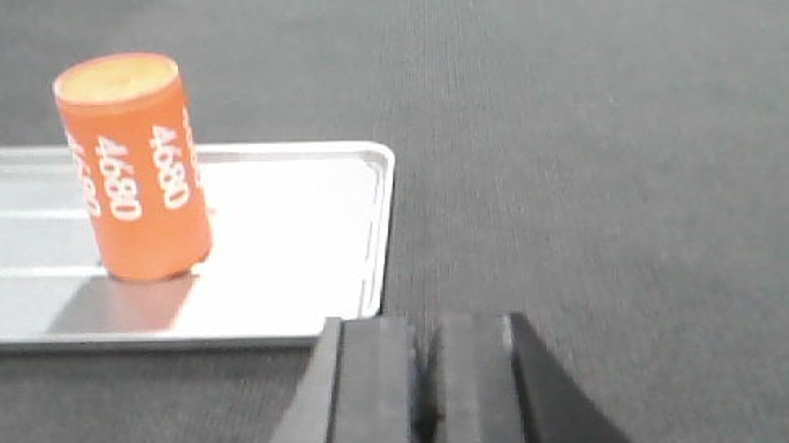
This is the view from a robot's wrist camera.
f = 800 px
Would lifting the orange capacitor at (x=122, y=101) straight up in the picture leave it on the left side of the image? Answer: yes
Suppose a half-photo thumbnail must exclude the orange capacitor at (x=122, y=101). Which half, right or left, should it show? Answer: right
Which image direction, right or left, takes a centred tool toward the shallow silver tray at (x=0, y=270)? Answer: left
